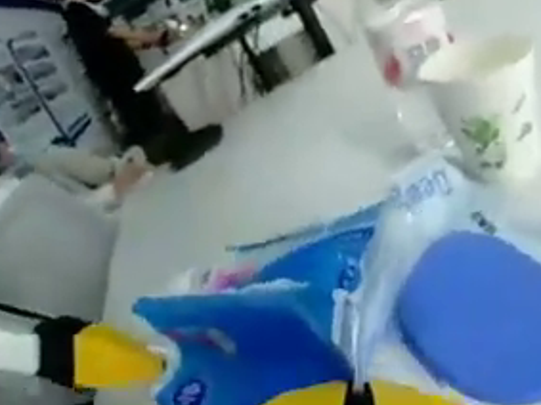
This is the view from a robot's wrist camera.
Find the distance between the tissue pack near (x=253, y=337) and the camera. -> Around 160 mm.
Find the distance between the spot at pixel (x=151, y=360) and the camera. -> Around 192 mm.
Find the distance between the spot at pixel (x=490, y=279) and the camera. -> Around 162 mm.
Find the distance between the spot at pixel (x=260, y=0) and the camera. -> Around 568 mm.
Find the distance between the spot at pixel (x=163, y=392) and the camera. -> Around 182 mm.
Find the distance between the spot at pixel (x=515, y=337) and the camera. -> Around 132 mm.
